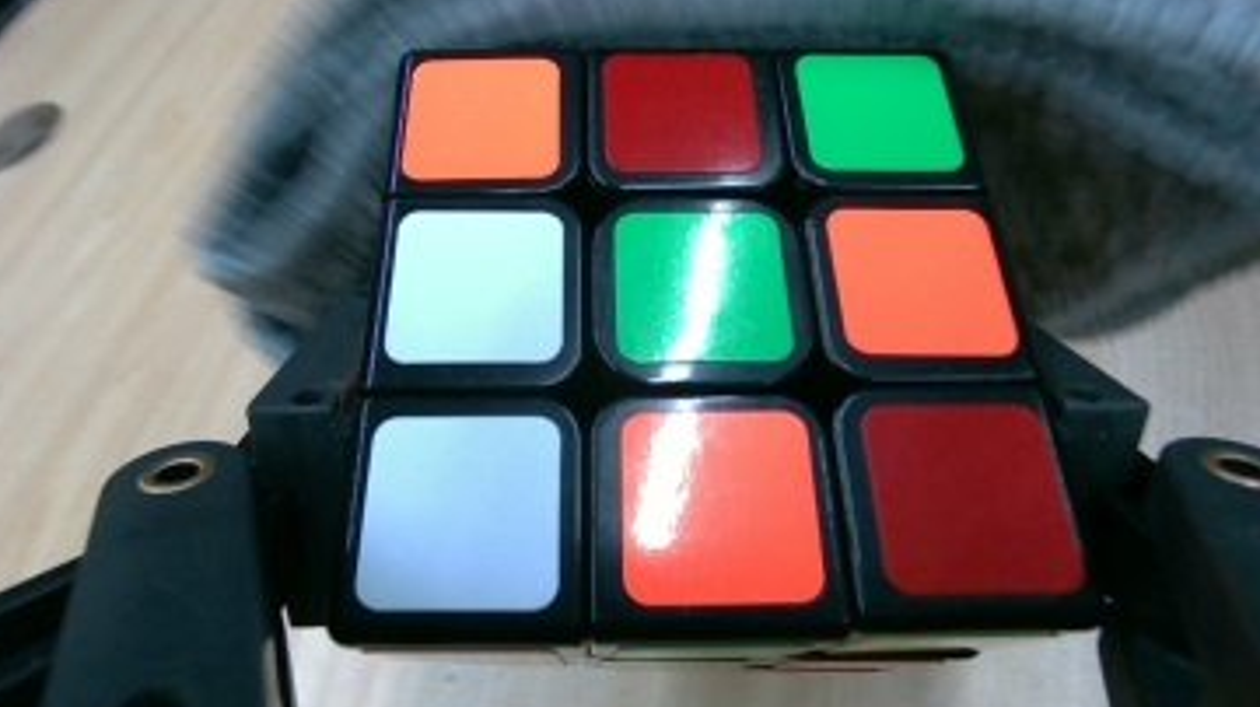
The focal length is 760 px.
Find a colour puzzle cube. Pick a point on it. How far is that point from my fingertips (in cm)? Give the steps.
Where the fingertips would meet: at (670, 393), depth ~ 11.4 cm
Colour puzzle cube: at (712, 460), depth ~ 7.0 cm
Ahead = object depth - fingertip depth = 7.0 - 11.4 = -4.4 cm
Right of the fingertips ~ 0.0 cm
Down from the fingertips ~ 0.3 cm
Distance = sqrt(ahead**2 + right**2 + down**2) = sqrt((-4.4)**2 + 0.0**2 + 0.3**2) = 4.4 cm
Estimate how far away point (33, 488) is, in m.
0.248
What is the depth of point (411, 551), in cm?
6.7
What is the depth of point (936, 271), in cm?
7.7
